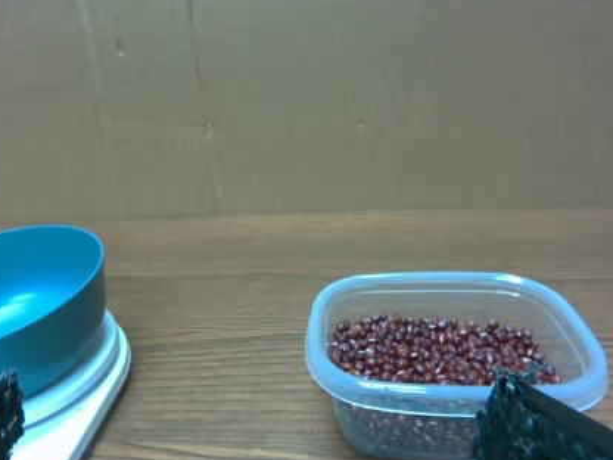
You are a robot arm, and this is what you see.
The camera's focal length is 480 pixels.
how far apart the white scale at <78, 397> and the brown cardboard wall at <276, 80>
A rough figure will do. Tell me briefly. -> About 41 cm, straight-line.
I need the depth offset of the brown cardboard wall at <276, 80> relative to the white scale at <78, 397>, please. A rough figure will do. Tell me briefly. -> by 26 cm
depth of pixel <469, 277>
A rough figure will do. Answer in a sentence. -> It's roughly 34 cm from the lens.
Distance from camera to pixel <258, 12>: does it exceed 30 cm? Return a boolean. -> True
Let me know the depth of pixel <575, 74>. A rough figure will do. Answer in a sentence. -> It's 55 cm away.
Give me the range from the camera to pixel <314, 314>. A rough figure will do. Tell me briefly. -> Estimated at 31 cm.
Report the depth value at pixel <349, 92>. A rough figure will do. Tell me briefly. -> 57 cm.
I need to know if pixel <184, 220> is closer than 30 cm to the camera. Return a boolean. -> False
